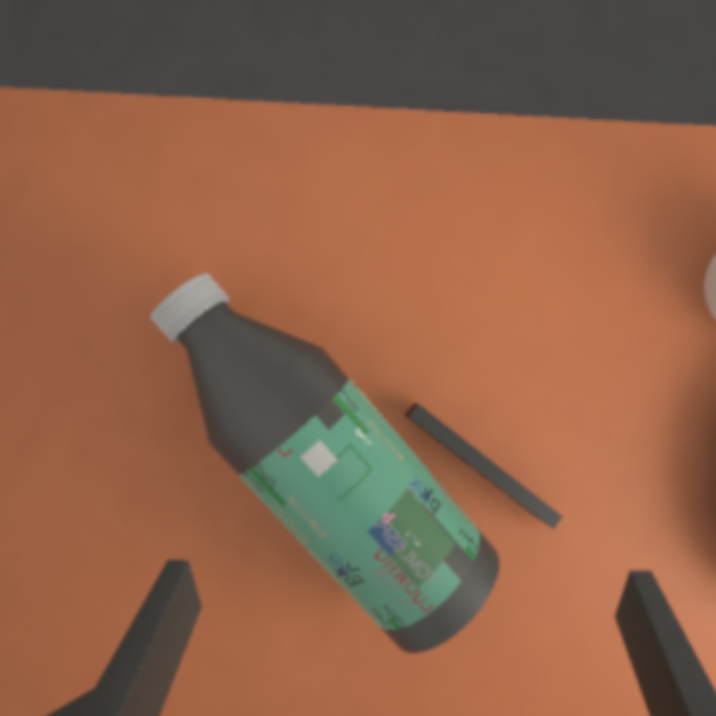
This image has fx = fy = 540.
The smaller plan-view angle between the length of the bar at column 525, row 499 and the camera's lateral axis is 38 deg.
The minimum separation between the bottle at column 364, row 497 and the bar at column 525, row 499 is 0.6 in.
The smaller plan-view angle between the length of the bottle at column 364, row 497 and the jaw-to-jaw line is 49 deg.
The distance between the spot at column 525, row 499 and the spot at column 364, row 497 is 4.3 in.
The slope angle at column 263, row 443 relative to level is 23 deg.
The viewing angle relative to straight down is 8 deg.
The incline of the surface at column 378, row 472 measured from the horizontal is 26 deg.
